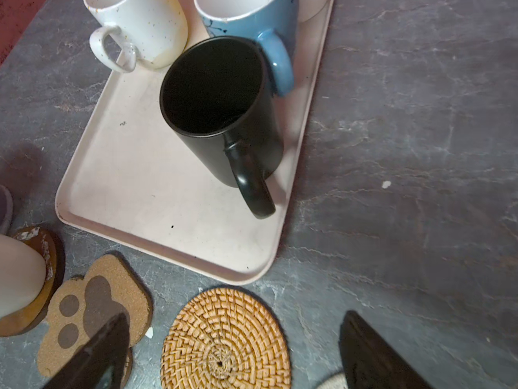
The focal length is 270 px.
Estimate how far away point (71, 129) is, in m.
0.372
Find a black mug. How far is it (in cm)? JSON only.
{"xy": [215, 98], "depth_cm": 23.7}
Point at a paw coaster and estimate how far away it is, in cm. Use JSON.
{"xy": [89, 299], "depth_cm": 26.4}
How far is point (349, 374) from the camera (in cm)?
8.7
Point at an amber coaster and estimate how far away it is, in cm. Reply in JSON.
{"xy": [225, 358], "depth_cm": 21.0}
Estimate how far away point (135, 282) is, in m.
0.257
